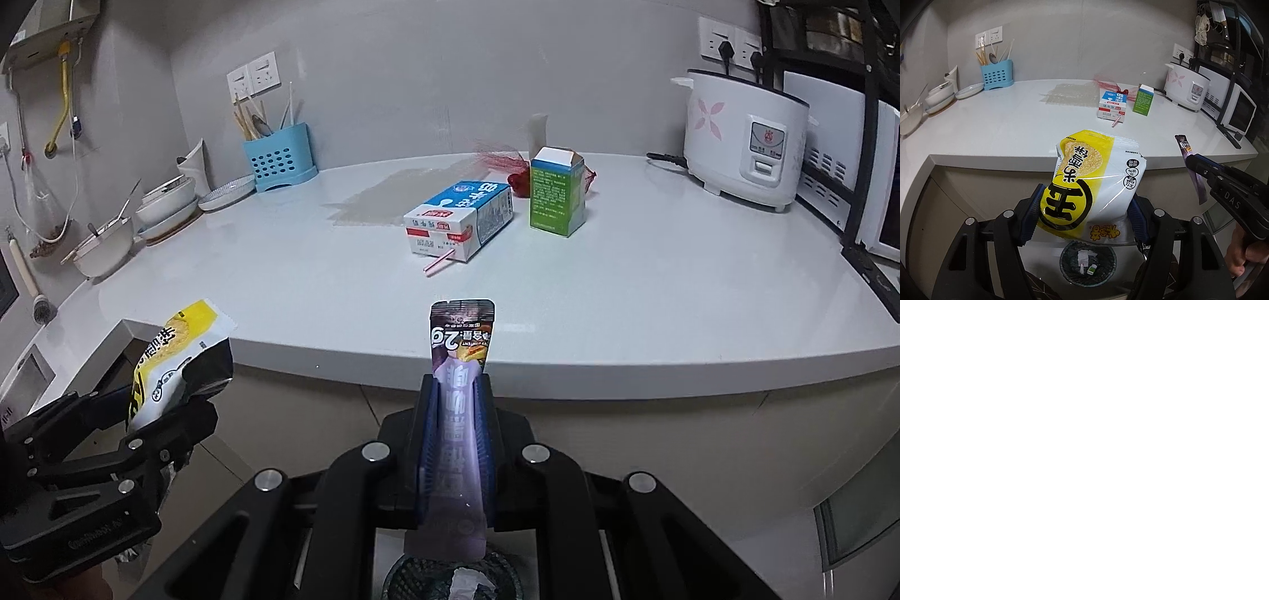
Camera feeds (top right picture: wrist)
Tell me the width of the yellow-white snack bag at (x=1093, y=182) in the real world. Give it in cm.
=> Around 5.8 centimeters across.
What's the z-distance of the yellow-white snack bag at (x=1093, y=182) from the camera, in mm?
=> Maybe 95 millimeters.
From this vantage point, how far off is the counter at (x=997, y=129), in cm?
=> The counter at (x=997, y=129) sits about 28.1 centimeters away.
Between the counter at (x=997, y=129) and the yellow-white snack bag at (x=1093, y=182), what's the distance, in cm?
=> About 28.7 centimeters.
